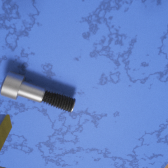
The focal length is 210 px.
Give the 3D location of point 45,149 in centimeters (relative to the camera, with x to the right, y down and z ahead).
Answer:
(-4.7, 8.0, 25.9)

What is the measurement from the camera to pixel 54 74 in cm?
21.1

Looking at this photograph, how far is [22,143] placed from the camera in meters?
0.254

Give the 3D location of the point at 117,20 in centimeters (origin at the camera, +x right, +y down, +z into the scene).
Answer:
(2.9, -5.6, 18.6)

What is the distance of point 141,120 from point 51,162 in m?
0.126

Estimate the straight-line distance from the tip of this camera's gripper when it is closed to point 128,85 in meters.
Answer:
0.103

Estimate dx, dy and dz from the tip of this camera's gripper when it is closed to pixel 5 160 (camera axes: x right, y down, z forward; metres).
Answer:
(-0.103, 0.076, 0.144)

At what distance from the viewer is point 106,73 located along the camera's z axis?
8.28 inches

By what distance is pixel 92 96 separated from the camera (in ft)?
0.731

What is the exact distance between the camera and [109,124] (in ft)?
0.789

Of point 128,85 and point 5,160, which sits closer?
point 128,85

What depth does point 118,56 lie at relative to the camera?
0.661ft

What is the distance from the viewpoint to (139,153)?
0.262 meters

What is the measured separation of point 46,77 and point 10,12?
0.220ft

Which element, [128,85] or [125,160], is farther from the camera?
[125,160]

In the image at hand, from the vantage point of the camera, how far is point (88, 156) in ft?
0.868

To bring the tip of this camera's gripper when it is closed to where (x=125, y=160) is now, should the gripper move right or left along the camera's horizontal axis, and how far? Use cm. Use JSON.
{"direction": "right", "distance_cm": 4.8}

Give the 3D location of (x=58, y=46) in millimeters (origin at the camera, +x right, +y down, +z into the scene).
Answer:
(-24, -35, 197)

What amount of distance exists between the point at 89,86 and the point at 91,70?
0.019 m

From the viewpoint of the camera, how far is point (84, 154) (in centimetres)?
26.3

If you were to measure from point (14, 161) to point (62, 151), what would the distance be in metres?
0.063

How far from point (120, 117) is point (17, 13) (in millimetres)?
149
